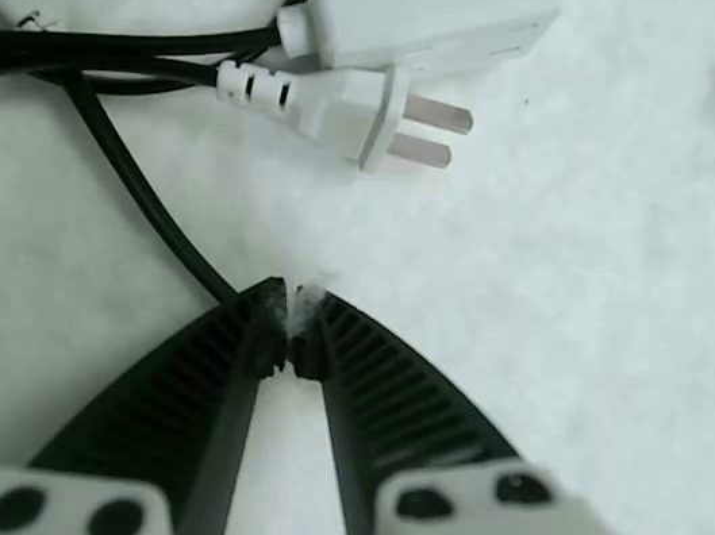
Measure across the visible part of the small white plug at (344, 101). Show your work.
Real size: about 1.8 cm
Endpoints: (342, 154), (346, 69)
Apparent size = sqrt((346 - 342)^2 + (154 - 69)^2) = 85 px
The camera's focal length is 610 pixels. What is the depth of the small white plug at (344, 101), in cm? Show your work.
Distance from the camera = focal length * real size / apparent size = 610 * 1.8 / 85 = 12.9 cm
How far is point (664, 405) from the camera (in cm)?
14.2
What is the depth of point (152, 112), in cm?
14.0
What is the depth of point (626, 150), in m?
0.148
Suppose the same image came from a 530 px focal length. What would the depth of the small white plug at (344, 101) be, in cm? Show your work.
Distance from the camera = focal length * real size / apparent size = 530 * 1.8 / 85 = 11.2 cm
